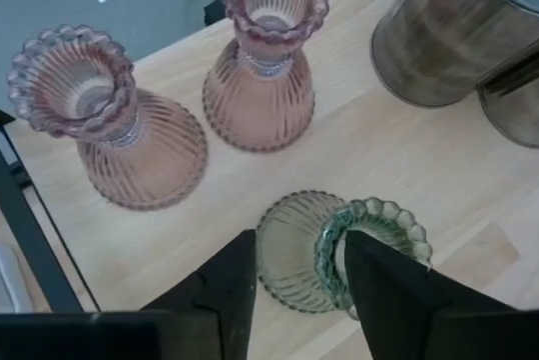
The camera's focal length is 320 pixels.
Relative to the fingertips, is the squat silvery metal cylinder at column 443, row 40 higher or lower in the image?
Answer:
higher
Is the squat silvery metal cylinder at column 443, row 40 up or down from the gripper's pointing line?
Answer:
up
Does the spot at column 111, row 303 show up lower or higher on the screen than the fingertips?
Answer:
lower
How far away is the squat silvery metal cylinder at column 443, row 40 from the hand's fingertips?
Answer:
~0.123 meters
